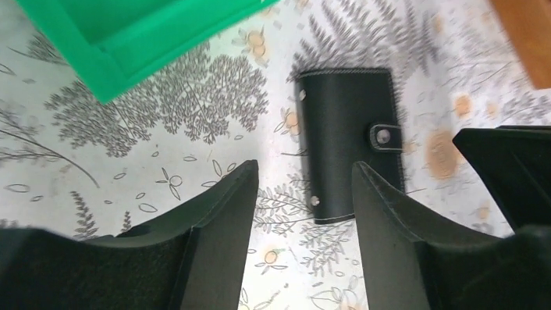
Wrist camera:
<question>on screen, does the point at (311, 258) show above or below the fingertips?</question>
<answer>below</answer>
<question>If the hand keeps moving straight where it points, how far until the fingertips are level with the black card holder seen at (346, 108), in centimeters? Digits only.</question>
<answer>8.0</answer>
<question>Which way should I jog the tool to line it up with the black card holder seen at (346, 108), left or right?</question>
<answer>right</answer>
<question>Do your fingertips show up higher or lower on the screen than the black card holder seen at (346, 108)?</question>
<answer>lower</answer>
